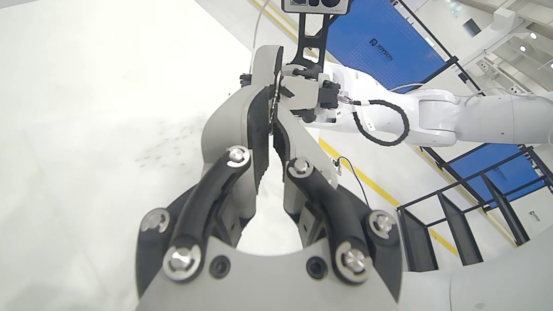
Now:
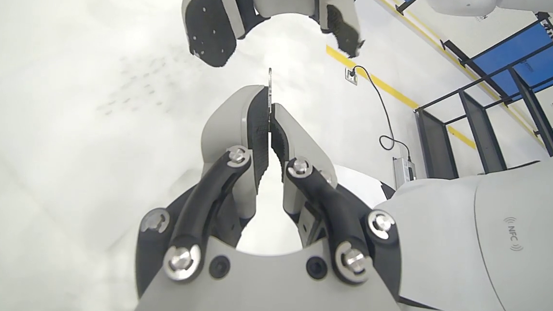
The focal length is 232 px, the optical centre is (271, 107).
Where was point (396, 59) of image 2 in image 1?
[377, 154]
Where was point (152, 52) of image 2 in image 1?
[184, 121]
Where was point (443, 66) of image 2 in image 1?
[422, 167]
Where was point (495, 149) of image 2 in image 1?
[476, 256]
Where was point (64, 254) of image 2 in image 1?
[79, 290]
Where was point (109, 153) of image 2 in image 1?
[136, 201]
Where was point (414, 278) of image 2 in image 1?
out of view
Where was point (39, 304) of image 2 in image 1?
out of view
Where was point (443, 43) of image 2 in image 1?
[421, 147]
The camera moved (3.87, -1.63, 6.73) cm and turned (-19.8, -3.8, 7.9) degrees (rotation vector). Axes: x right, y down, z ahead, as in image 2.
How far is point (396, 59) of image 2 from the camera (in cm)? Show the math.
Match in image 1: (377, 154)
Lens distortion: small
Without the rotation = (377, 154) rotated by (19.8, 3.8, -7.9) degrees = (396, 57)
Parallax in y = 57 − 59 = -2 px, too small to triangulate
Estimated depth ≈ 236.6 cm
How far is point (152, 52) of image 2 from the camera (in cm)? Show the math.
Match in image 1: (184, 121)
Lens distortion: small
Without the rotation = (184, 121) rotated by (19.8, 3.8, -7.9) degrees = (196, 51)
Parallax in x = 196 − 152 = 44 px
Pixels from centre = 196 − 271 = -75 px
Depth = (focal length × move right − pixels from centre × move ahead) / parallax = (232 × 3.87 − (-75) × 6.73) / 44 = (897.84 − (-504.75)) / 44 = 1402.59 / 44 = 31.9 cm
